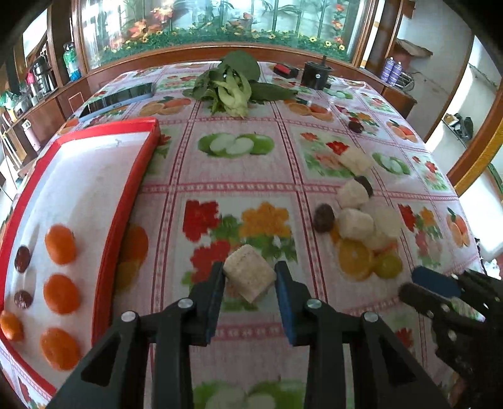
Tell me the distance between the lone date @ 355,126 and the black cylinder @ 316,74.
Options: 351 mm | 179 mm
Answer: 179 mm
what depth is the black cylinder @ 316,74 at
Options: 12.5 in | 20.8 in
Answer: 12.5 in
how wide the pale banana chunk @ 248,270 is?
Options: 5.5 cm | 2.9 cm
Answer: 2.9 cm
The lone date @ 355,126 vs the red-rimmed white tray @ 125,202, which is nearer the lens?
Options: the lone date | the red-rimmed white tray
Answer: the red-rimmed white tray
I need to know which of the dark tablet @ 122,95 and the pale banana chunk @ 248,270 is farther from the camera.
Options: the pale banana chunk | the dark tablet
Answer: the dark tablet
